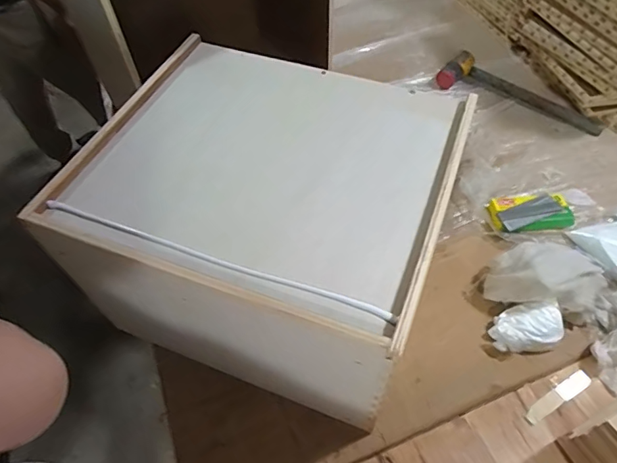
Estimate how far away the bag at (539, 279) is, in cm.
65.4
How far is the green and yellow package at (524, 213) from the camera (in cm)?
75.0
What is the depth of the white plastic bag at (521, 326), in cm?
63.4
